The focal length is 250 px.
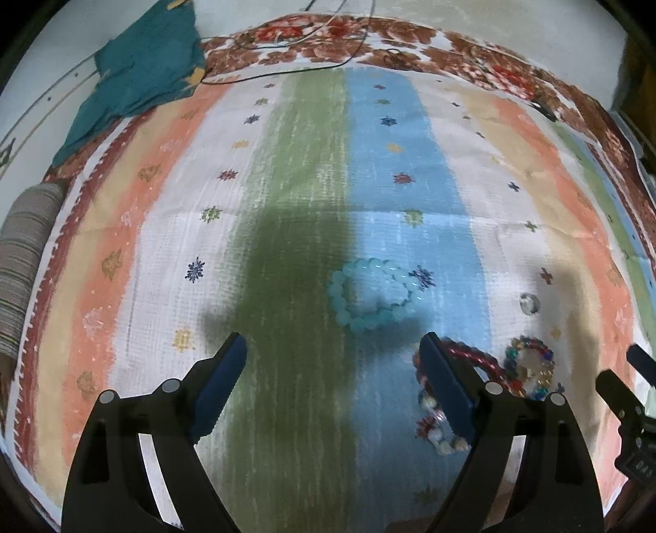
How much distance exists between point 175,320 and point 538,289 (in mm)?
327

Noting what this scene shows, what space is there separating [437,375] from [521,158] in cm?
37.2

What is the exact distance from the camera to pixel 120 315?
0.17m

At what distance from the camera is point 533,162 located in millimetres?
274

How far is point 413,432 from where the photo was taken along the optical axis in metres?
0.14

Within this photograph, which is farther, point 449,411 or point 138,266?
point 138,266

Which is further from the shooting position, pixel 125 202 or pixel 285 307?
pixel 125 202

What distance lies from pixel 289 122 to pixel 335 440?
0.35 m

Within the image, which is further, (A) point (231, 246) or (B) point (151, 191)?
(B) point (151, 191)

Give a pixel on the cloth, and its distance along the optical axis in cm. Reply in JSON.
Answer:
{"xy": [304, 172], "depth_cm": 24.5}

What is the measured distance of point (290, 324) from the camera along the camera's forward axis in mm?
176

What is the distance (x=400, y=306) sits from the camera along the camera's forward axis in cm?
18.4

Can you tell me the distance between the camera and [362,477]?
0.13 metres

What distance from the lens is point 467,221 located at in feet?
0.71

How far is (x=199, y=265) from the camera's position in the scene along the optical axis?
0.637 ft

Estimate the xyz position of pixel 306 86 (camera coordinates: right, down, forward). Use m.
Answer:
(-0.045, -0.311, 0.341)

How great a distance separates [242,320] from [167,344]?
69mm

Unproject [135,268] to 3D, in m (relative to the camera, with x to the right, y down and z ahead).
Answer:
(-0.195, -0.002, 0.193)
